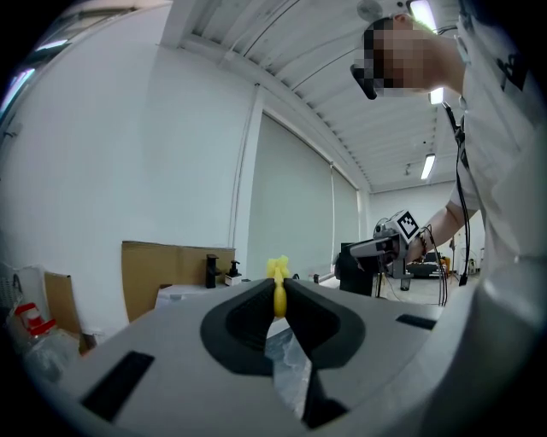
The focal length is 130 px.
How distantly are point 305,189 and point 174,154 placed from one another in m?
1.516

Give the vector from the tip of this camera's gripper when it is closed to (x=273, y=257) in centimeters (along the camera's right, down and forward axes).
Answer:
(-1.7, 36.3, 117.5)

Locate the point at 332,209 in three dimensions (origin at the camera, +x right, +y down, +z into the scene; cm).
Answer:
(102.4, -13.1, 220.1)

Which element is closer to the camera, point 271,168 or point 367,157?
point 271,168

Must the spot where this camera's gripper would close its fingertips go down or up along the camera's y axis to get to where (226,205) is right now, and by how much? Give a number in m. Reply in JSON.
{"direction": "up", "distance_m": 0.129}

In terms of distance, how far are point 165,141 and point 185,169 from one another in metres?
0.225

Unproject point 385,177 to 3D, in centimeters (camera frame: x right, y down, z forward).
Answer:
(324.6, -114.9, 304.7)

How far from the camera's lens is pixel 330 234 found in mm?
2089

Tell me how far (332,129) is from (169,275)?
2781mm

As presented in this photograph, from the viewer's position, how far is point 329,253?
6.629ft

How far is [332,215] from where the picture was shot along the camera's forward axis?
220.5 cm

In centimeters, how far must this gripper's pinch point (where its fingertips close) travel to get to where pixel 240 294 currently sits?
4.6

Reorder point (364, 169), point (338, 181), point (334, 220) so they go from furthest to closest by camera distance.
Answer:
point (364, 169)
point (338, 181)
point (334, 220)

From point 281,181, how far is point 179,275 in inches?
50.39

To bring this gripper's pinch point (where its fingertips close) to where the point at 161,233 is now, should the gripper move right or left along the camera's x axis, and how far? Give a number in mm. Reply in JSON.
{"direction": "left", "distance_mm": 592}

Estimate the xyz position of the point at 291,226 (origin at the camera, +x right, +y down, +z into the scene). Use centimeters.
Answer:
(18.7, 11.4, 148.0)

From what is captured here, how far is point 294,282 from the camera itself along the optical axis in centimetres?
9.8

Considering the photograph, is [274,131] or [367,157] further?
[367,157]

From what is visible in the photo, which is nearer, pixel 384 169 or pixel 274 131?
pixel 274 131

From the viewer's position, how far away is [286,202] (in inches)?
57.77

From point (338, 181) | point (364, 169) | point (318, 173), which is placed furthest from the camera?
point (364, 169)

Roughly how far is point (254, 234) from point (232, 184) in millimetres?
503

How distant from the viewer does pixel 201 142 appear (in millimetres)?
717

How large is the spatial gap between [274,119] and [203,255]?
174.6cm

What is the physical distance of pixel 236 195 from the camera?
850 mm

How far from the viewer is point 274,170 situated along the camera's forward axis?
1.392 meters

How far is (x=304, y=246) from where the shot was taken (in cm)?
161.2
